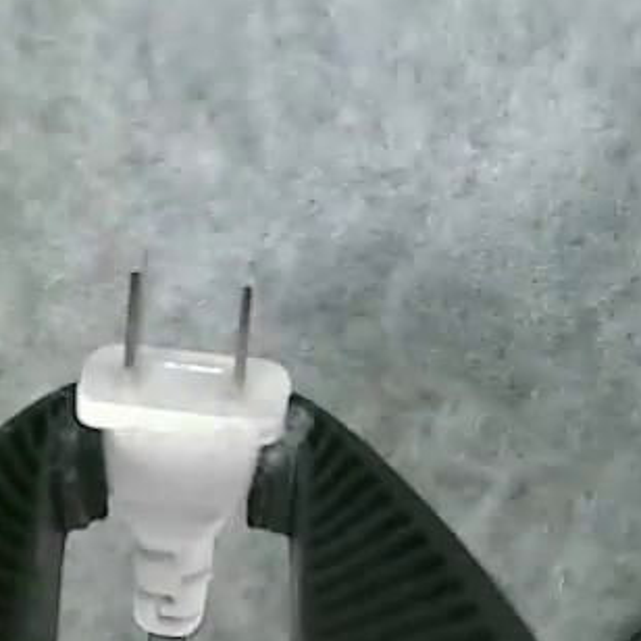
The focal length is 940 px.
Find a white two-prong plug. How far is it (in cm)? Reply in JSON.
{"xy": [184, 417], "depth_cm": 12.1}
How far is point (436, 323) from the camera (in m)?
0.198
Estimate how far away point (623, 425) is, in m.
0.214
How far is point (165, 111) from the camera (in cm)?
17.5
